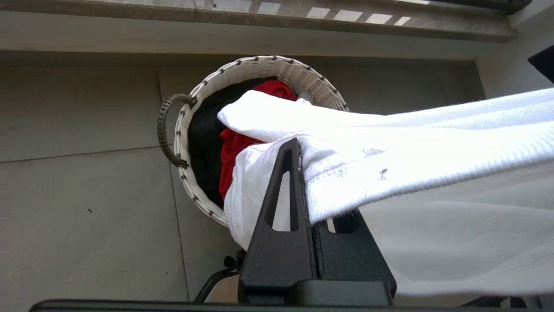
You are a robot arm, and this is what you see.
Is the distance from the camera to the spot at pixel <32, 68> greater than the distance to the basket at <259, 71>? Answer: Yes.
